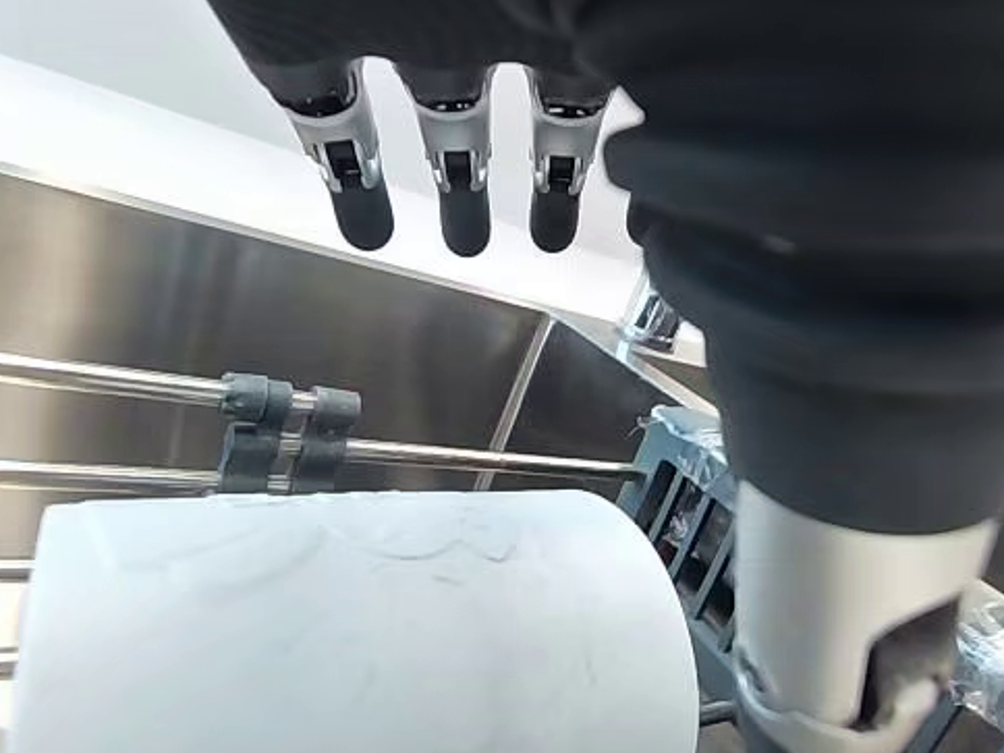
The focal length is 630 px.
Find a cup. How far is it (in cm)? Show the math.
Pixel: (353, 635)
Edge pixels: (21, 640), (689, 640)
Span in the image = 689 - 21 = 668 px
Physical span ≈ 10.9 cm
Depth = focal length × physical span / span in the image = 630 × 10.9 / 668 = 10.3 cm
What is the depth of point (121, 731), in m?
0.091
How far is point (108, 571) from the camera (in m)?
0.097
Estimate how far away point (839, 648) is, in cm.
9.3
